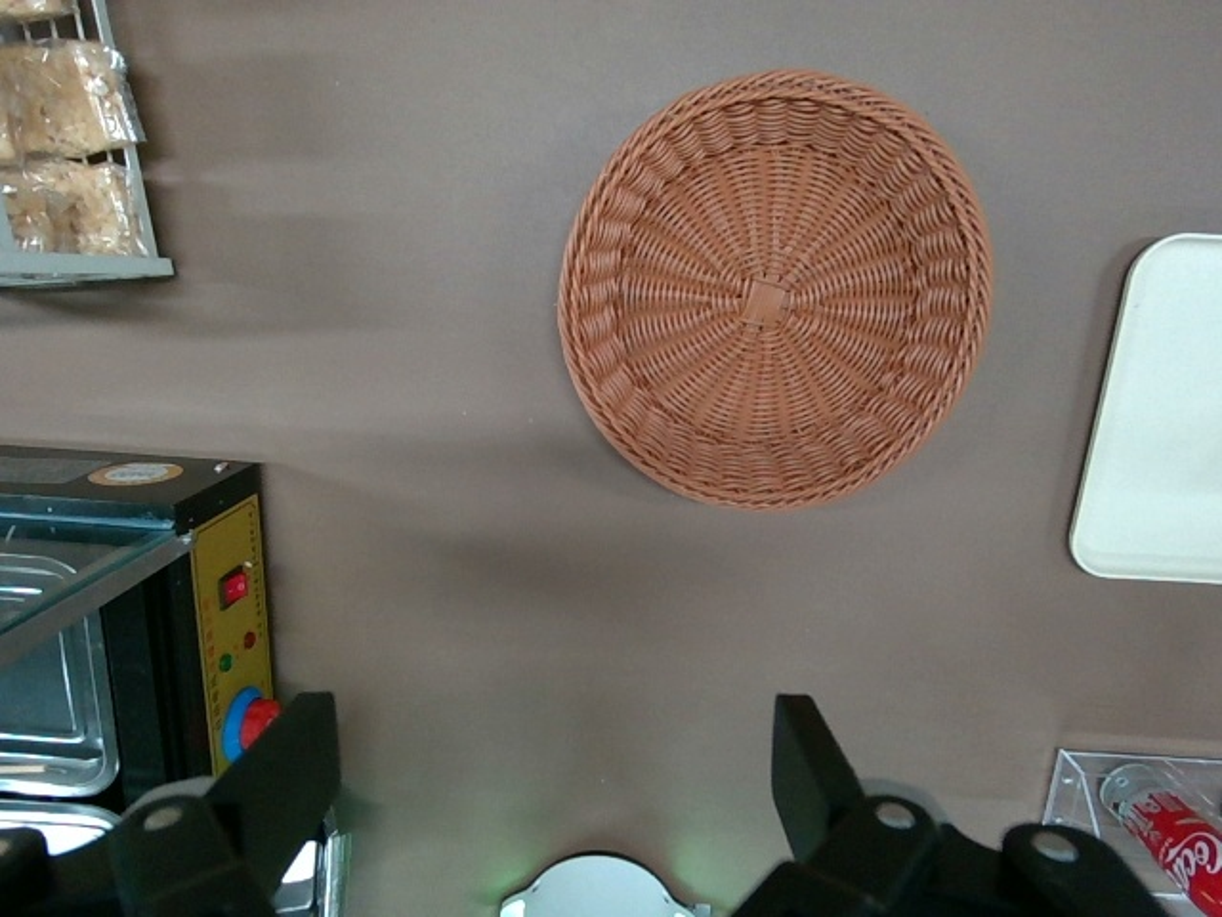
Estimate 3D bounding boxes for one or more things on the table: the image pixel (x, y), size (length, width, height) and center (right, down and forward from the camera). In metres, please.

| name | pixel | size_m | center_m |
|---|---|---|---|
| round wicker basket | [776, 289] | [0.283, 0.282, 0.057] | [0.109, -0.111, 0.530] |

